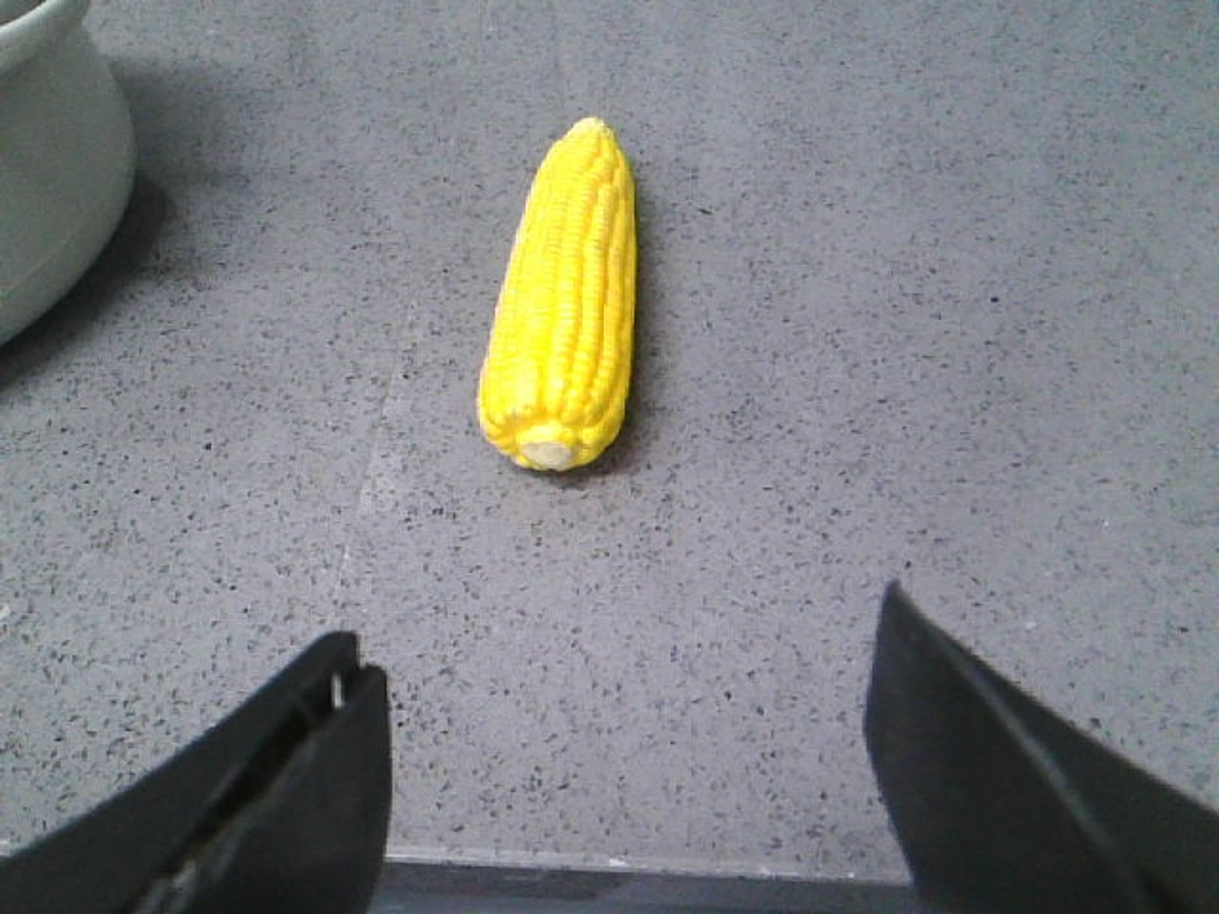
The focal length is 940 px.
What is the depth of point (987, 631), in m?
0.289
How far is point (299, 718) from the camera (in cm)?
9.1
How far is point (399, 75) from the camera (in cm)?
50.1
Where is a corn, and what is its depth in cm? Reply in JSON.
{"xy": [557, 370], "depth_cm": 30.5}
